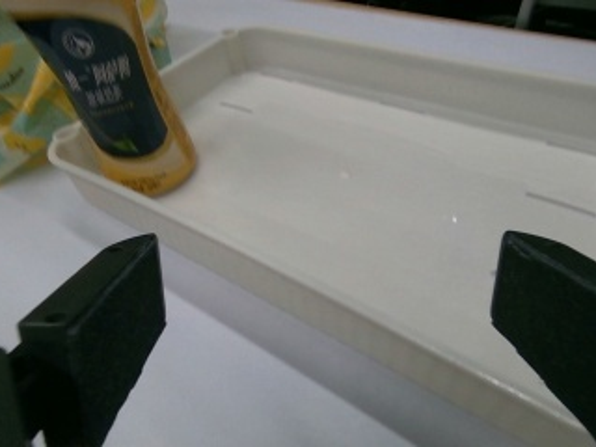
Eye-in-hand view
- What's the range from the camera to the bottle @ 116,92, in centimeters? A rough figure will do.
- ~21 centimeters
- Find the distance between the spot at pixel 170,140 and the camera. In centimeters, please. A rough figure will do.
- ~24 centimeters
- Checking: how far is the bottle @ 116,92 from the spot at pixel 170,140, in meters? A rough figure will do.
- ~0.04 meters
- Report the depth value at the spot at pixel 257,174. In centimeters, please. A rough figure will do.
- ~27 centimeters
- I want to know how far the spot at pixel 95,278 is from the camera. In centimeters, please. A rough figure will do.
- ~7 centimeters
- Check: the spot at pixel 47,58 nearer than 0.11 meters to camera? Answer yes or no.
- No
